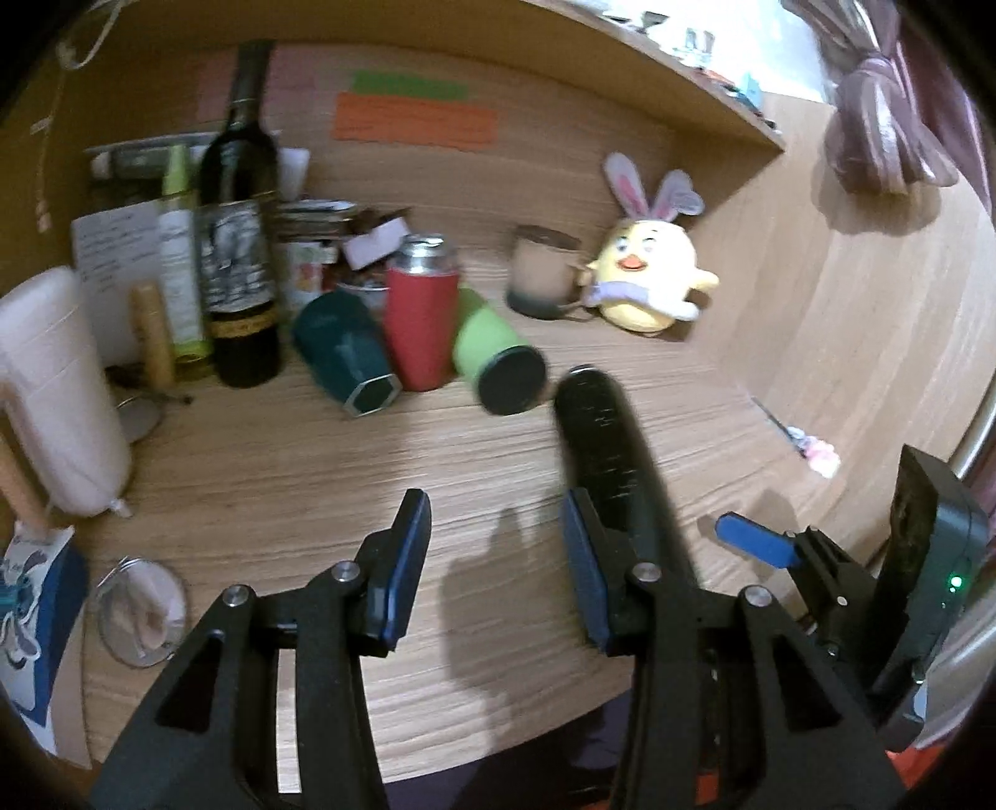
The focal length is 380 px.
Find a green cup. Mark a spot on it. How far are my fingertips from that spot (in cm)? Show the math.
Where the fingertips would meet: at (496, 503), depth ≈ 13.1 cm
Green cup: at (503, 369), depth ≈ 29.6 cm
Forward = object depth − fingertip depth = 29.6 − 13.1 = 16.5 cm
Right of the fingertips ≈ 0.5 cm
Down from the fingertips ≈ -6.1 cm
Total distance = √(forward² + right² + down²) = √(16.5² + 0.5² + (-6.1)²) = 17.6 cm
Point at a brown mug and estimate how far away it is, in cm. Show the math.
Pixel: (548, 271)
Edge pixels: (511, 268), (582, 278)
Span in pixels = √((582 − 511)² + (278 − 268)²) = 72 px
True span ≈ 9.6 cm
Distance from the camera = focal length × true span ÷ span in pixels = 380 × 9.6 ÷ 72 = 50.7 cm
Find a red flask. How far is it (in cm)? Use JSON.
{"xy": [423, 274], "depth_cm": 26.8}
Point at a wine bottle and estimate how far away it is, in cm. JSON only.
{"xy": [240, 159], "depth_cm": 18.8}
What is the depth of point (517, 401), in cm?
32.2
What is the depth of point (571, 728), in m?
0.130
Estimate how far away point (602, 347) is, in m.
0.486
